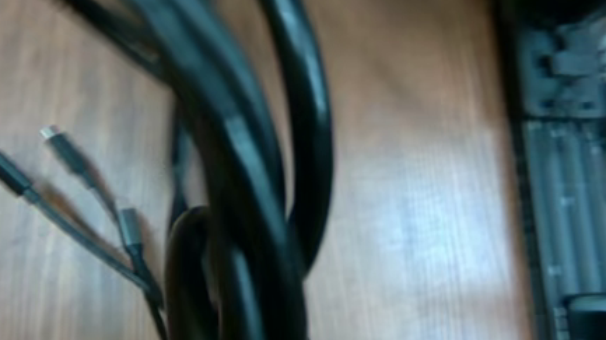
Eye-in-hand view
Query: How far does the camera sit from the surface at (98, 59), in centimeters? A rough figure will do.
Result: ~29 centimeters
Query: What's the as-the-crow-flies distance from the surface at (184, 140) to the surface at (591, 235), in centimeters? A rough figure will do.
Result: ~30 centimeters
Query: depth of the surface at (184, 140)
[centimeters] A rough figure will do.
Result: ~29 centimeters
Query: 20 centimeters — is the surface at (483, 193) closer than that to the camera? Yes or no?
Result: No
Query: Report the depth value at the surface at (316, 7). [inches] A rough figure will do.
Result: ~13 inches
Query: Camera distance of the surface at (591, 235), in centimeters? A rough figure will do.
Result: ~35 centimeters
